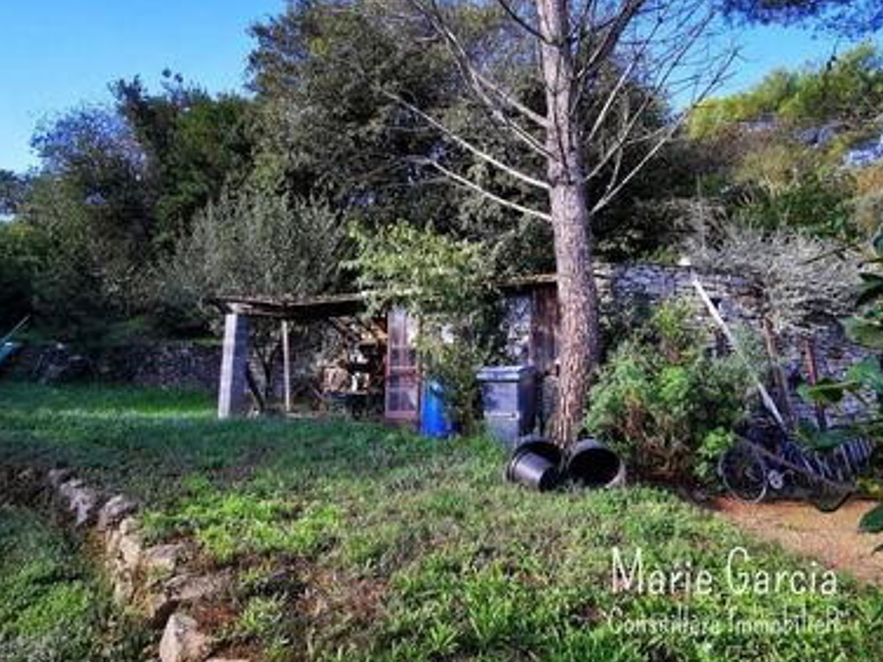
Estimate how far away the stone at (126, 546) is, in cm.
328.7
